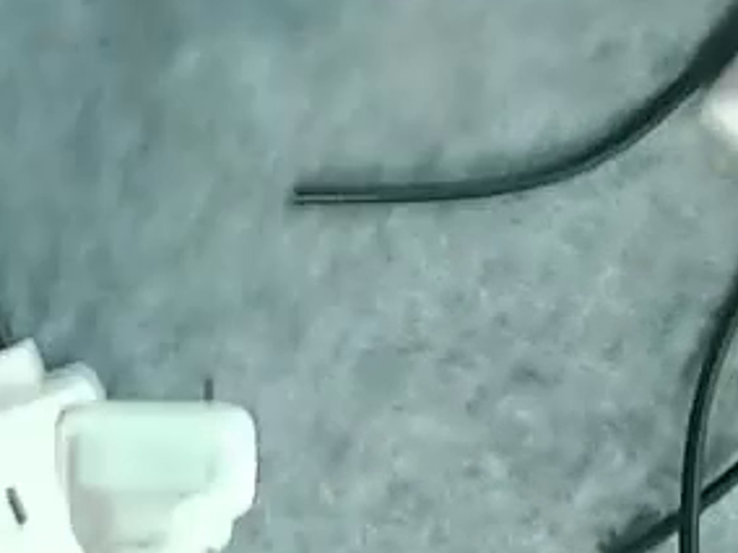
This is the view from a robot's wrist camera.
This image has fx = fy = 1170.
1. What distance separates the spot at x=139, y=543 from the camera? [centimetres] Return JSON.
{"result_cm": 12.4}
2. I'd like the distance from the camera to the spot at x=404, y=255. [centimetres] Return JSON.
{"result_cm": 22.1}
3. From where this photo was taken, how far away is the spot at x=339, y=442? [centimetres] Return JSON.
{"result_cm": 22.3}
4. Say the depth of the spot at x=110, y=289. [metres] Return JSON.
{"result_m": 0.211}
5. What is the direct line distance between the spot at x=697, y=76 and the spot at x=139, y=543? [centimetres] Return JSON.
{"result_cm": 14.7}
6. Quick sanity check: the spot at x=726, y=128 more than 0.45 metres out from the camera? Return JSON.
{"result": false}
